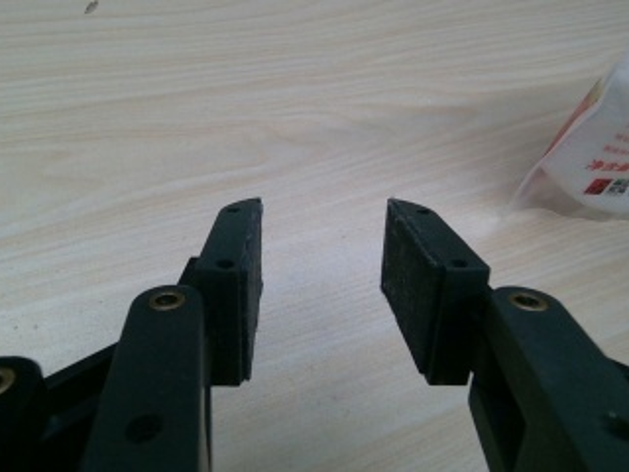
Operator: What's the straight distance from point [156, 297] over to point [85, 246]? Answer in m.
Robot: approx. 0.105m
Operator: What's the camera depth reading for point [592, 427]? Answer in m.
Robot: approx. 0.052m
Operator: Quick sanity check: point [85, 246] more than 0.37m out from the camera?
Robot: no
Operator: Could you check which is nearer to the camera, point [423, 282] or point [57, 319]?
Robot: point [423, 282]
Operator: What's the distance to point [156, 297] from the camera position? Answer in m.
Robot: approx. 0.074m
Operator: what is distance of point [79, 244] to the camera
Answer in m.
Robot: approx. 0.160m
